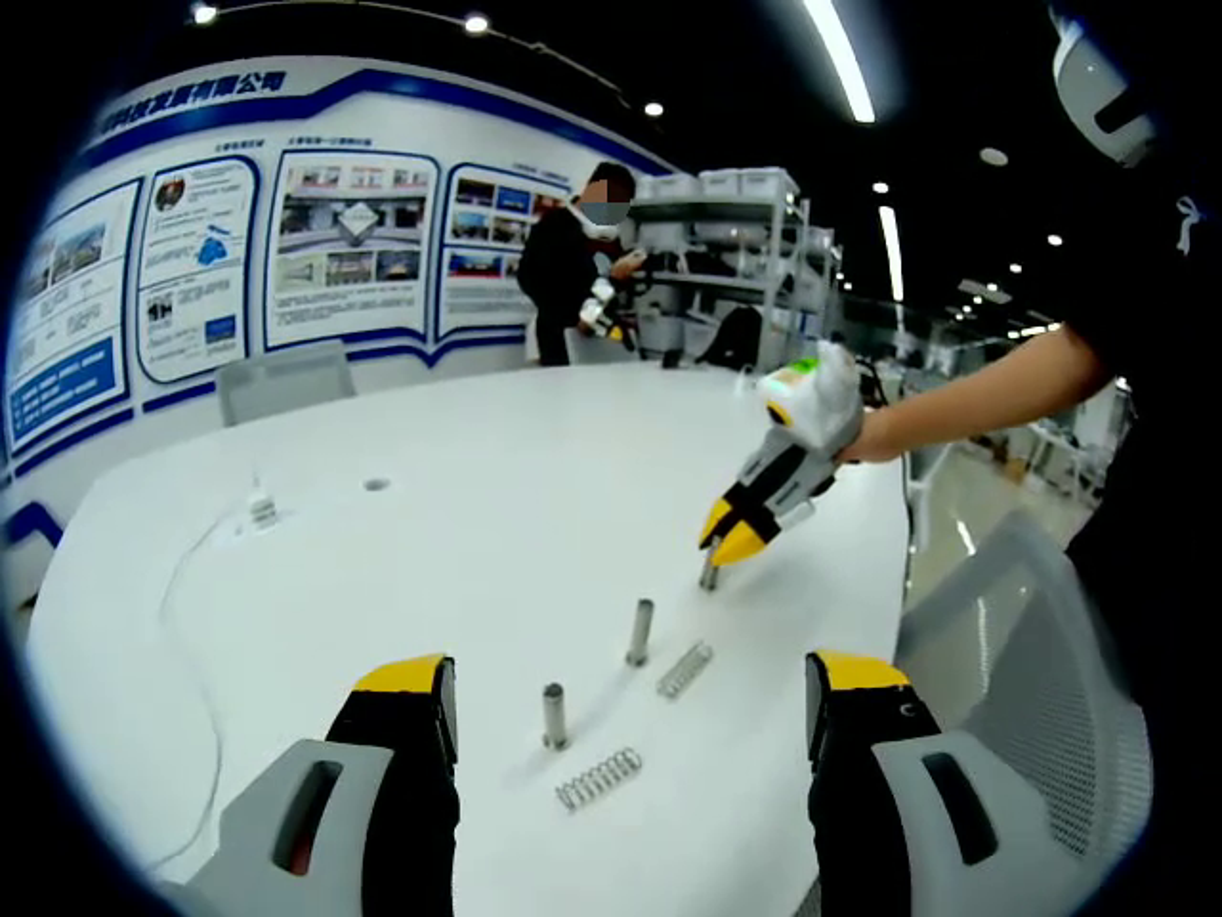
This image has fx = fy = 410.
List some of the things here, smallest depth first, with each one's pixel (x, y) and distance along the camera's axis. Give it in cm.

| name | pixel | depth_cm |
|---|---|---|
| metal spring | [627, 763] | 19.7 |
| metal spring | [699, 654] | 28.7 |
| gray mesh chair | [583, 350] | 158.2 |
| white storage box | [772, 184] | 187.0 |
| white storage box | [724, 184] | 207.5 |
| black backpack | [736, 342] | 224.6 |
| white storage box | [676, 186] | 227.0 |
| white storage box | [644, 184] | 242.2 |
| white storage box | [697, 337] | 264.0 |
| white storage box | [820, 239] | 269.1 |
| white storage box | [653, 237] | 295.0 |

